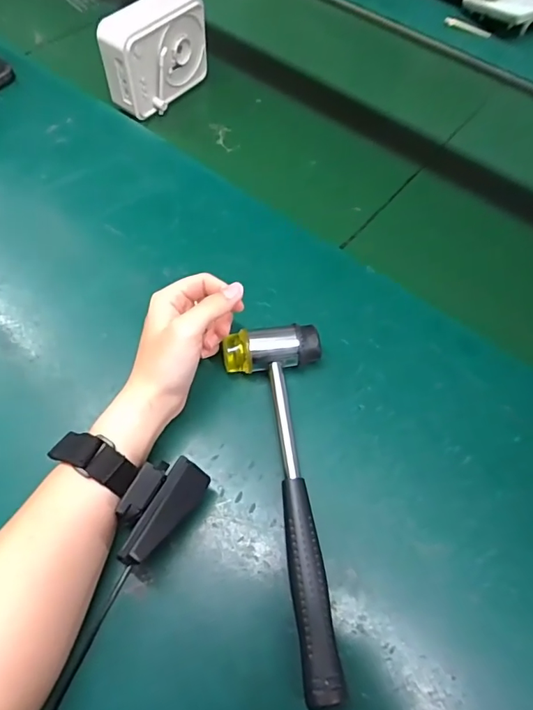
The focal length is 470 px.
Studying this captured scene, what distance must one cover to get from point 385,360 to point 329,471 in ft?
0.359

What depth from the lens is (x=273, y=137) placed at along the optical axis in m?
0.555

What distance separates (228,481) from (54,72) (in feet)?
1.826

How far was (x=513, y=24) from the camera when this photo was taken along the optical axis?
644 millimetres

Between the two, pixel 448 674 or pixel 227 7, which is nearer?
pixel 448 674

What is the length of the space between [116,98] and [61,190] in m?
0.148

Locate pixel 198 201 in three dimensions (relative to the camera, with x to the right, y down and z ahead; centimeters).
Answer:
(-6.9, -15.7, 47.8)

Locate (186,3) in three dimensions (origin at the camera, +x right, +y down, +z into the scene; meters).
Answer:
(-0.087, -0.383, 0.505)

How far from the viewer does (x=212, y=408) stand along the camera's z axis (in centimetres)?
38.1

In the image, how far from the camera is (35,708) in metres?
0.265

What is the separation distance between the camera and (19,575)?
0.267 m

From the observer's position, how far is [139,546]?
28.7 cm

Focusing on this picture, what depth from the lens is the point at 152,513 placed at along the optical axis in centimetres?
29.6

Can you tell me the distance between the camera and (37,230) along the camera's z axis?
1.485 feet

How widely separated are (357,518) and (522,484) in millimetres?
138

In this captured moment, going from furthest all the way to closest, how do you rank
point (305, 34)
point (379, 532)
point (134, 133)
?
point (305, 34), point (134, 133), point (379, 532)

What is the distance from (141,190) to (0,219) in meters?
0.139

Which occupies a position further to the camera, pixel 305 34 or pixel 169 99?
pixel 305 34

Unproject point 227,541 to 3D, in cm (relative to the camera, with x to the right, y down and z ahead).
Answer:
(-2.8, 13.2, 33.6)

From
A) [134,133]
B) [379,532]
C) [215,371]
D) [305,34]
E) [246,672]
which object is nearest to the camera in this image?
[246,672]

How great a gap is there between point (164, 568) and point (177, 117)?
19.47 inches

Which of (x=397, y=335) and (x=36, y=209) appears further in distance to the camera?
(x=36, y=209)

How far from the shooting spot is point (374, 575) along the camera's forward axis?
32.9 cm
